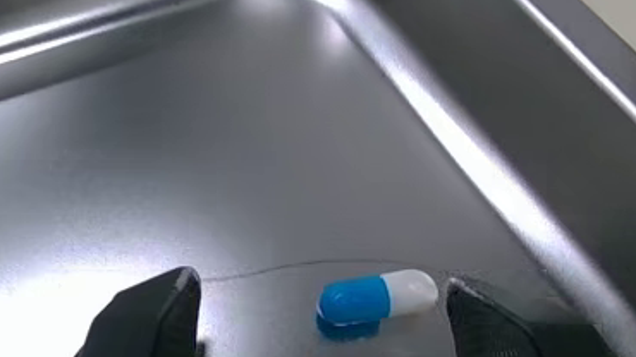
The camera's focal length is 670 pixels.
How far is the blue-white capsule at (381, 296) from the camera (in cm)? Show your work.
Real size ≈ 2.1 cm
Edge pixels: (319, 309), (435, 286)
Size in the image = √((435 − 319)² + (309 − 286)²) = 118 px
Distance from the camera = focal length × real size ÷ size in the image = 670 × 2.1 ÷ 118 = 11.9 cm
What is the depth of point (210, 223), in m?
0.121
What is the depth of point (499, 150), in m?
0.128
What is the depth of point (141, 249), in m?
0.117
